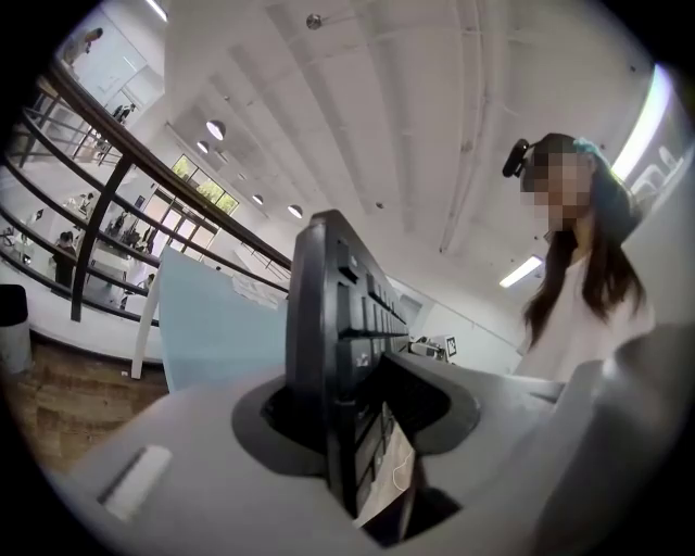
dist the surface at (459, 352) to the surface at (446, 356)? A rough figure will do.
My estimate is 13 ft.
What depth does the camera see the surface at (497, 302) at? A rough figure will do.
I'd estimate 10 ft.
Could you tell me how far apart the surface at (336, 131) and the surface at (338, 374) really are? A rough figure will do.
roughly 13 ft
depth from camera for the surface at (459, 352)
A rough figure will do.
10 ft.
